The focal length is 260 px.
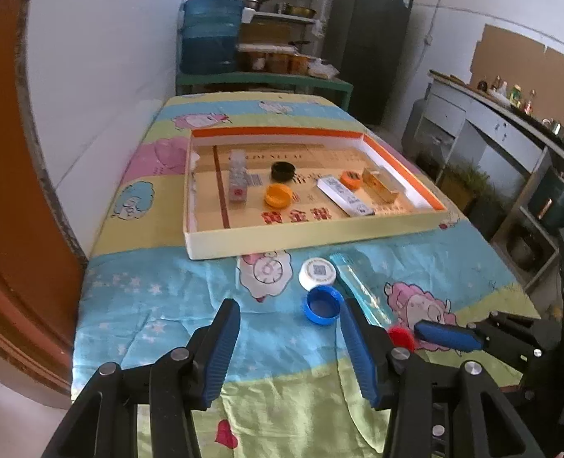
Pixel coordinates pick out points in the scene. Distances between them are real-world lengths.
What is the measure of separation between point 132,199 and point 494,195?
159.4 cm

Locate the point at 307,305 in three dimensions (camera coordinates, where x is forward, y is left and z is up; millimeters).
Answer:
(181, -19, -56)

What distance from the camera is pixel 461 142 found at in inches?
44.34

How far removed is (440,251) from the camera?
26.1cm

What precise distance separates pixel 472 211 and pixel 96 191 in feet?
5.003

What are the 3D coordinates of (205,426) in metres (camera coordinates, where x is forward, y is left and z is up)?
(0.116, 0.048, -0.120)

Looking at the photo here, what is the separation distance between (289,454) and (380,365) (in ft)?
0.342

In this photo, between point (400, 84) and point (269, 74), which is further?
point (400, 84)

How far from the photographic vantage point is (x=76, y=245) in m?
0.177

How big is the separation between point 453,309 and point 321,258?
0.146m

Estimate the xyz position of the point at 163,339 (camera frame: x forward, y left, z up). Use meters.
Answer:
(0.154, 0.085, -0.077)

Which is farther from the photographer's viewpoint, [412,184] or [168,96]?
[168,96]

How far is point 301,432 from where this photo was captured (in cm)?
12.0

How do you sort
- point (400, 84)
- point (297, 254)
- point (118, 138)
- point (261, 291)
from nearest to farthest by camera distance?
point (261, 291) < point (297, 254) < point (118, 138) < point (400, 84)

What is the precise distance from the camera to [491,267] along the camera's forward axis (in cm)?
25.3

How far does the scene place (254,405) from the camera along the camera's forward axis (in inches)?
5.16

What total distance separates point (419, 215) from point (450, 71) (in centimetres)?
212.0

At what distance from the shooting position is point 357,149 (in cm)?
42.9

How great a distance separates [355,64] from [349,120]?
1.675m

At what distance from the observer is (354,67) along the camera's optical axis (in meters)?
1.781

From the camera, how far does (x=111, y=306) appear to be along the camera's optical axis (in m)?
0.164

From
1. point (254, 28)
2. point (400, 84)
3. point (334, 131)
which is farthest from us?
point (400, 84)

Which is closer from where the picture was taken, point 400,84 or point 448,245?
point 448,245
